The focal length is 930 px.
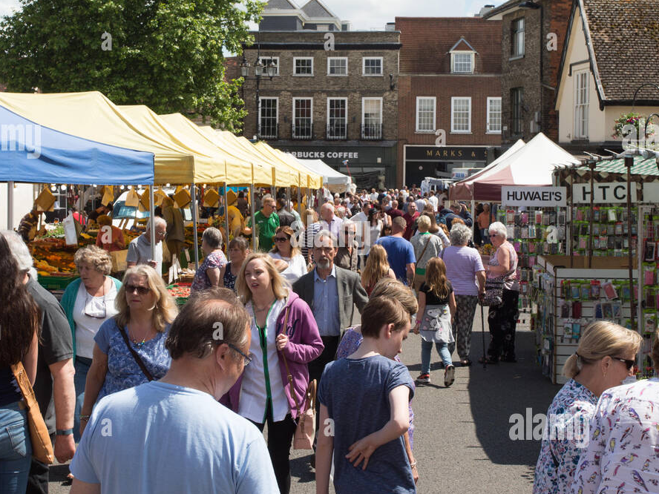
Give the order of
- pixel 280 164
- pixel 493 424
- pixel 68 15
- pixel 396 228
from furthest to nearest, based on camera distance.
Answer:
pixel 68 15 → pixel 280 164 → pixel 396 228 → pixel 493 424

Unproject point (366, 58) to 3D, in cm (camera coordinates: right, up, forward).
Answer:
(231, 1157, 5743)

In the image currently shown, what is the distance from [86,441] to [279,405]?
9.40 feet

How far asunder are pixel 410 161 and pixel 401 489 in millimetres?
53944

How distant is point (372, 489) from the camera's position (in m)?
3.88

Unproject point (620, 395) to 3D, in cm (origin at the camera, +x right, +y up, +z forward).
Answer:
(101, -52, 321)

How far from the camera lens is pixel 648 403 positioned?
3.13 metres

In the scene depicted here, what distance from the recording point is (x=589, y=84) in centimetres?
3114

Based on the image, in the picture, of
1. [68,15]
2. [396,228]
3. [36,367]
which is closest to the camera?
[36,367]

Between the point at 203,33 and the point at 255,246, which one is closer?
the point at 255,246

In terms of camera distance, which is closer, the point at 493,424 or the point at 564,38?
the point at 493,424

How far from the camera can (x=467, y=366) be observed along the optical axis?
12174 millimetres

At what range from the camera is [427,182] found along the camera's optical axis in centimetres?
4142

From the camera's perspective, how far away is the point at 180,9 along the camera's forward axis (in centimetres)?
2994

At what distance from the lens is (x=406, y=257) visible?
38.8 feet

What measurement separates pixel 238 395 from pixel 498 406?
4925 mm

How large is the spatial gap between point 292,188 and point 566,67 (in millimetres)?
10857

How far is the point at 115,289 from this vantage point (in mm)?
6574

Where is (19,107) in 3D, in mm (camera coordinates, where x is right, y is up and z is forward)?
(-3721, 1679, 11197)

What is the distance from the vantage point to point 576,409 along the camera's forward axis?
3.85 meters

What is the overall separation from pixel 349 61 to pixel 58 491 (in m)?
52.4

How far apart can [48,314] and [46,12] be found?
1082 inches
